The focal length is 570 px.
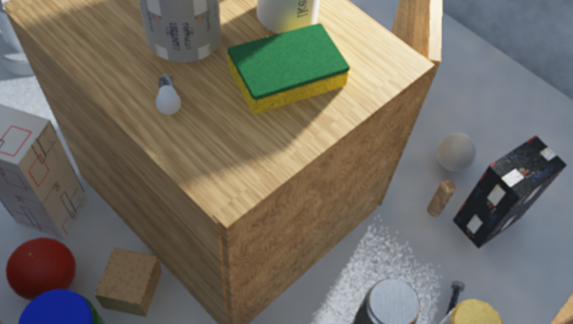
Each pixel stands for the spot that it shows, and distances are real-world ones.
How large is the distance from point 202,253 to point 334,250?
0.30 meters

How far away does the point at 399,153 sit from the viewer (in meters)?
0.77

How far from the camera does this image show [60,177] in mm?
769

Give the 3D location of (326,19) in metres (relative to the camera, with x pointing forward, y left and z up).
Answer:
(0.642, -0.045, 0.157)

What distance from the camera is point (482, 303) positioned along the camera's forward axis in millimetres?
683

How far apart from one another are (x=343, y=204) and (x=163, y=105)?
285 millimetres

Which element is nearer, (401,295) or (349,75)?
(349,75)

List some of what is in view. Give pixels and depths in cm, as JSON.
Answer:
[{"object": "bulb", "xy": [167, 96], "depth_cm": 54.0}, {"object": "jar", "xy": [384, 318], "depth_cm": 64.8}, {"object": "bolt", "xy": [455, 294], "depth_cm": 80.3}]

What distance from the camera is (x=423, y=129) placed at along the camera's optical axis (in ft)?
3.21

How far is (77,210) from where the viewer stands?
0.84 m

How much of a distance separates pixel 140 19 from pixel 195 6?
0.12 meters

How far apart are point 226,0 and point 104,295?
39.5cm

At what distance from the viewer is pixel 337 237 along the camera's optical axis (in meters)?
0.83

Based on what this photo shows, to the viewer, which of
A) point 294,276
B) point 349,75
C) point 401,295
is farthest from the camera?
point 294,276

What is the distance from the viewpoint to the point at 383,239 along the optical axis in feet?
2.82

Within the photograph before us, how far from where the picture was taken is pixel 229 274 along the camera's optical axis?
582mm

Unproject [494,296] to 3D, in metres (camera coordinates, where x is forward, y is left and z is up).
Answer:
(0.818, -0.306, -0.197)
